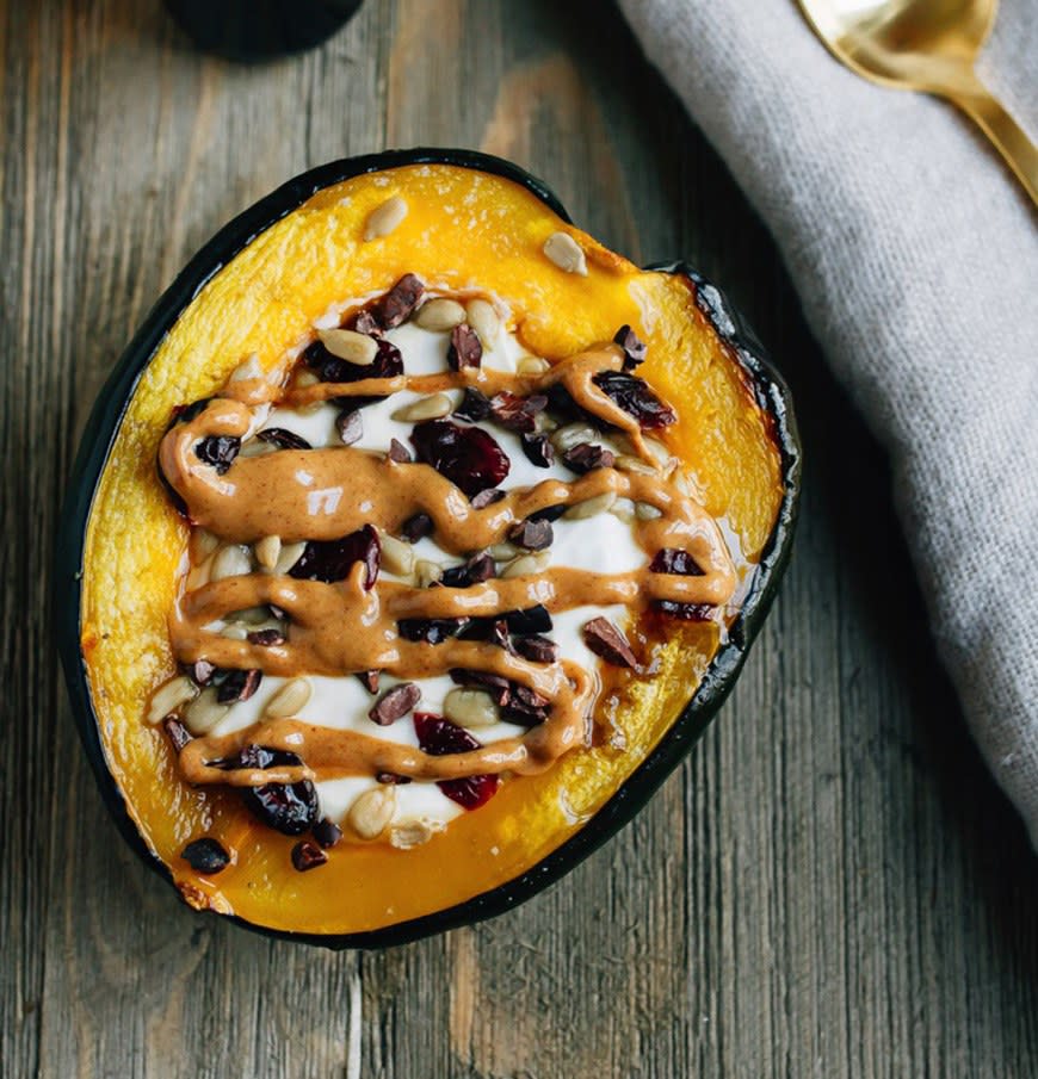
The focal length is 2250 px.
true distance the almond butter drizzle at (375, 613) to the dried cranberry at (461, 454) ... 1.3 inches
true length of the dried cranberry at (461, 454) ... 0.7 inches
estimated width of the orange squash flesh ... 4.5 inches
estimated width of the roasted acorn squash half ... 4.8 inches
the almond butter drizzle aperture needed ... 3.8 inches
